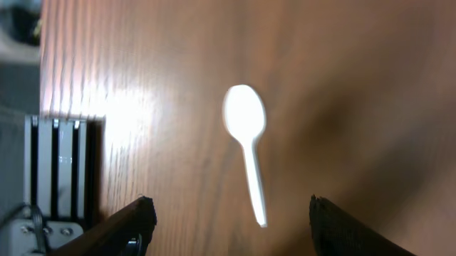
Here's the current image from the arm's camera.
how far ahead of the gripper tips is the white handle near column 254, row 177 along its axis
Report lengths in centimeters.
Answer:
14.5
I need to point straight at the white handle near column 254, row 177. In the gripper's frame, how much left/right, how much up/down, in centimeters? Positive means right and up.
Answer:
[2.7, -9.6]
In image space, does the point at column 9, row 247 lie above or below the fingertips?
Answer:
Below.
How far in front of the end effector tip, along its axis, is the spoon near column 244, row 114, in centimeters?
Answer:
16.6
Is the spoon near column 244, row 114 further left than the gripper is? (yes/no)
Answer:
No.
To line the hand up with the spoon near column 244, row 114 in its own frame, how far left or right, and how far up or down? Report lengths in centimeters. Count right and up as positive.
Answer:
[1.6, -2.7]
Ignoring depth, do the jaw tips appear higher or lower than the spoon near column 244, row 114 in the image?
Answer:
Lower.
